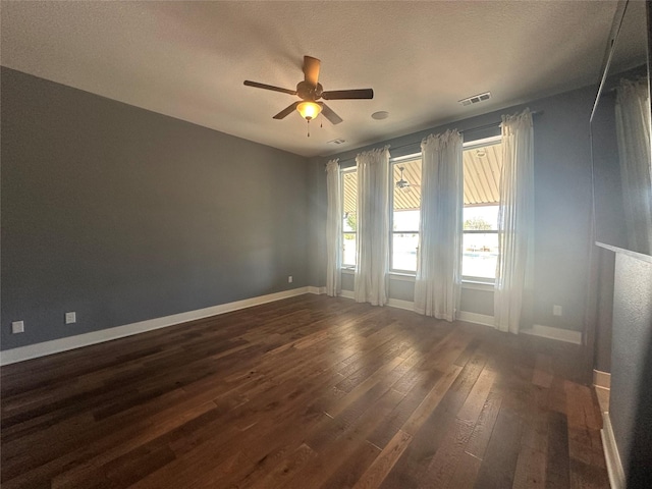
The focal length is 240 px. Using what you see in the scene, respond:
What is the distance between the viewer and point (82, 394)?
1908 millimetres

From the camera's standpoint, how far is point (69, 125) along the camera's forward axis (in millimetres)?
2682

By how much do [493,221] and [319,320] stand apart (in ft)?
9.36

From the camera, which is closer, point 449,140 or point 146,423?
point 146,423

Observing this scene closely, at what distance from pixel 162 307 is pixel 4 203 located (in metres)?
1.85

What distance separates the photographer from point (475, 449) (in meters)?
1.38

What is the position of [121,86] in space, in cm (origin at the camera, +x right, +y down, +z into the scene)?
(-229, -177, 268)

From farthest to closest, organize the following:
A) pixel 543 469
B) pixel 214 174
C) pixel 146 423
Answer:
pixel 214 174
pixel 146 423
pixel 543 469

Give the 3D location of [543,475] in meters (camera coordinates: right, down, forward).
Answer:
(1.11, 1.18, 1.22)

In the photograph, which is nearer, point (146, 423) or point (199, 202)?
point (146, 423)

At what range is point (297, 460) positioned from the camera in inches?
51.4

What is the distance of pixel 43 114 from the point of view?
99.8 inches

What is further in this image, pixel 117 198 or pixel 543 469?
pixel 117 198

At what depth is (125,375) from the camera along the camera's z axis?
2170 mm

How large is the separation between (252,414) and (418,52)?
129 inches

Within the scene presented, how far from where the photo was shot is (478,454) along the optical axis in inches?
52.8

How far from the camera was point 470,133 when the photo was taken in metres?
3.42

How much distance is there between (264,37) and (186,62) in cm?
88

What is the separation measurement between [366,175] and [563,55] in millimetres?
2658

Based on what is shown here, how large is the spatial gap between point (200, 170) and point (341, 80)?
8.14ft

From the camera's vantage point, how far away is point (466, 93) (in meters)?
2.83

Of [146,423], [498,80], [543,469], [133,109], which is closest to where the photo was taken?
[543,469]

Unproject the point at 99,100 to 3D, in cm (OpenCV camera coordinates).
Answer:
(-270, -172, 286)
